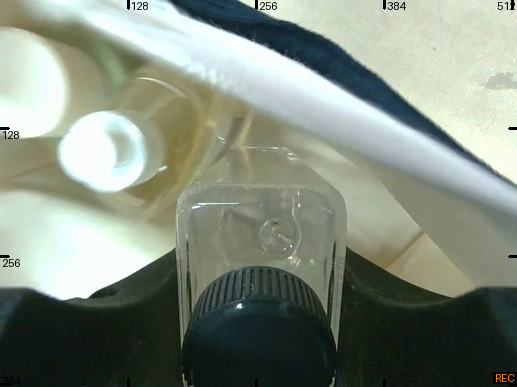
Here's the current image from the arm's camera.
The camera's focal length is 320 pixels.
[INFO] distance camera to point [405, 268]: 26.0 cm
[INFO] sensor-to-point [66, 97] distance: 13.8 cm
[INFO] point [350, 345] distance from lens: 7.9 cm
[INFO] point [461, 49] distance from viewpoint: 25.7 cm
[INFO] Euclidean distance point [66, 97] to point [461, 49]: 28.6 cm
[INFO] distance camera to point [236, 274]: 8.9 cm
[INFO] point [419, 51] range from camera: 26.0 cm
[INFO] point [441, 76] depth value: 26.2 cm
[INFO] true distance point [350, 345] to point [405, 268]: 20.5 cm
